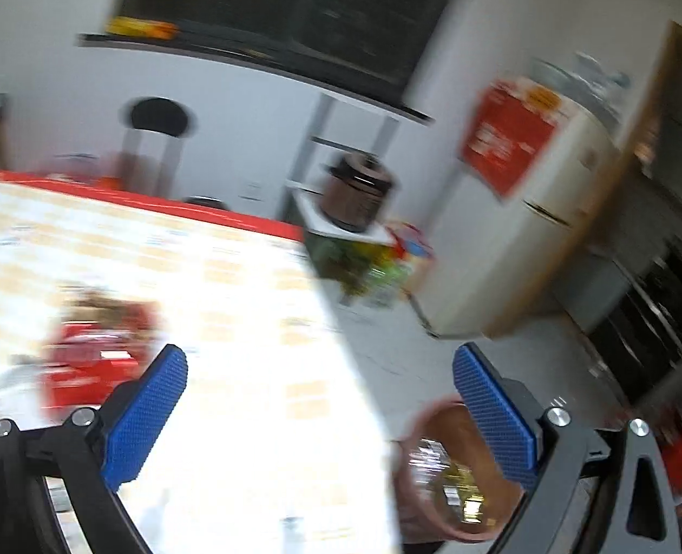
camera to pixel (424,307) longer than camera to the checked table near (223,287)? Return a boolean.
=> True
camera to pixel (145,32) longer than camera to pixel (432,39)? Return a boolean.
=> False
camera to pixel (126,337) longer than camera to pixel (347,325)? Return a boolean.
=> False
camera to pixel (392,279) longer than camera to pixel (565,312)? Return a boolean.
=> False
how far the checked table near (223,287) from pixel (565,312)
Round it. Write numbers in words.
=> Eleven feet.
